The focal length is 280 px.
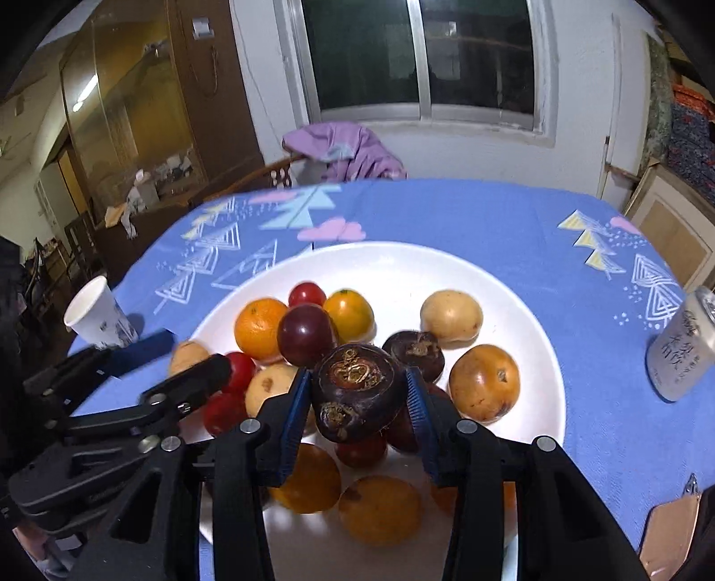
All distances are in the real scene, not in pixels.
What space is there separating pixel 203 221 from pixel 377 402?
47.5cm

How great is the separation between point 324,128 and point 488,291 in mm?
935

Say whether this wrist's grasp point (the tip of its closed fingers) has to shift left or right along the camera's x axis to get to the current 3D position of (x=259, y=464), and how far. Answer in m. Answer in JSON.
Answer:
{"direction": "left", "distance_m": 0.028}

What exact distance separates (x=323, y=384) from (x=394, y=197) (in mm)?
318

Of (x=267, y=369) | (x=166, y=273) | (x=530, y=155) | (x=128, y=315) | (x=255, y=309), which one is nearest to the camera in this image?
(x=267, y=369)

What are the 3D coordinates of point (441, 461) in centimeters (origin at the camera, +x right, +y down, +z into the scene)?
(2.3, 4.3, 6.5)

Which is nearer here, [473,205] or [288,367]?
[288,367]

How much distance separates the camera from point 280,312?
0.596 feet

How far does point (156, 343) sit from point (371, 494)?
16.1cm

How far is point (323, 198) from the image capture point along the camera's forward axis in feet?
1.285

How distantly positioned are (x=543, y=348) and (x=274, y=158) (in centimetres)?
140.7

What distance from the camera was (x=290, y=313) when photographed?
16.0 centimetres

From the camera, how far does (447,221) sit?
31.1 cm

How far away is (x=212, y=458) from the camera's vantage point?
6.2 centimetres

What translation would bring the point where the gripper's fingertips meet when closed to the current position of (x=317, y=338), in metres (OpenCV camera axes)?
(-0.025, -0.018, 0.024)

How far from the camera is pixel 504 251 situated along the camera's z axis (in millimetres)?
263

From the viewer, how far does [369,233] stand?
313mm

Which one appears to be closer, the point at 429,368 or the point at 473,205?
the point at 429,368

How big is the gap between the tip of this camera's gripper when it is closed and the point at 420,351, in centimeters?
5.0

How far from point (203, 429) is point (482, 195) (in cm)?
42.2

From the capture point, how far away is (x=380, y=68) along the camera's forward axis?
0.898m

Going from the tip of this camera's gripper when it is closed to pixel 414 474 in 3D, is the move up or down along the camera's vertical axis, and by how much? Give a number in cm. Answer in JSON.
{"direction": "down", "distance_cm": 5.8}

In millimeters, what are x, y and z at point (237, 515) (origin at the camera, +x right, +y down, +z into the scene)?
(-26, 46, 42)

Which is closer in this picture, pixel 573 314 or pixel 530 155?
pixel 573 314

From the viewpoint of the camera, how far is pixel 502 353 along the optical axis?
0.137 m

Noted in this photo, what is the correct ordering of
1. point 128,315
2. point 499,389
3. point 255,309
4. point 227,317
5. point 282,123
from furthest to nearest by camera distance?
point 282,123
point 128,315
point 227,317
point 255,309
point 499,389

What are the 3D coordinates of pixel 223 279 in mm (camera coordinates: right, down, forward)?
(-159, -29, 295)
